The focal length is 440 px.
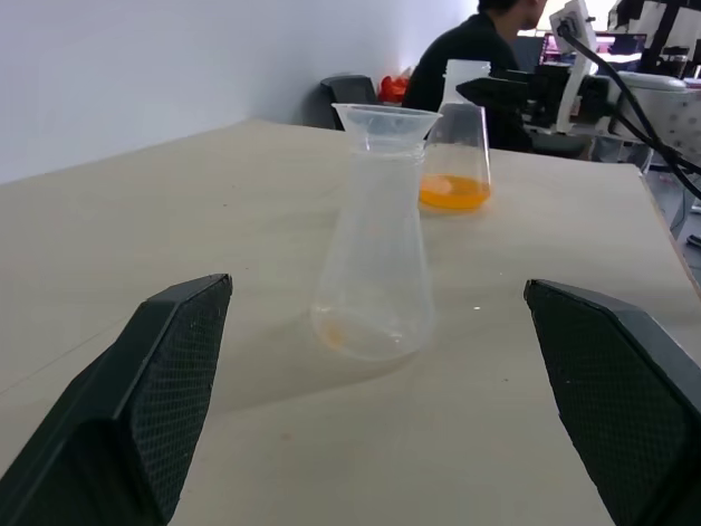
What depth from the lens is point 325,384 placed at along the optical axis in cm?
24.5

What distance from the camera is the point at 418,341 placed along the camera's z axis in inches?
11.00

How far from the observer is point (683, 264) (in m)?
0.400

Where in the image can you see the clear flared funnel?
(384, 122)

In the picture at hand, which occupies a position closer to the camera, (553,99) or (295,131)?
(553,99)

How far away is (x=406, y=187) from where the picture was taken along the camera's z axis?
0.778 ft

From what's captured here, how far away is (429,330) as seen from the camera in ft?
0.955

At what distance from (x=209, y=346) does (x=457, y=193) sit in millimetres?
412

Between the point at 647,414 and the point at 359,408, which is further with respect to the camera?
the point at 359,408

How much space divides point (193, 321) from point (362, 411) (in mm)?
168

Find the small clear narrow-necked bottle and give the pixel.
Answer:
(373, 264)

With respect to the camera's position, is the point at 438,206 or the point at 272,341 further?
the point at 438,206

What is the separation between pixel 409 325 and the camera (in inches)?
11.10

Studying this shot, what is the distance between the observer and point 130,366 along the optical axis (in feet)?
0.202

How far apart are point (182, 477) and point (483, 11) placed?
1200mm

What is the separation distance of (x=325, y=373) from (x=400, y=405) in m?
0.047

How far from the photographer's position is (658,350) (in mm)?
66

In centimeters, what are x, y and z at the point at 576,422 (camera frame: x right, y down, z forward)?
(4.2, 3.0, 8.1)

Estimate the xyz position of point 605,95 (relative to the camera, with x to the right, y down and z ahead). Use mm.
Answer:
(206, -136, 353)
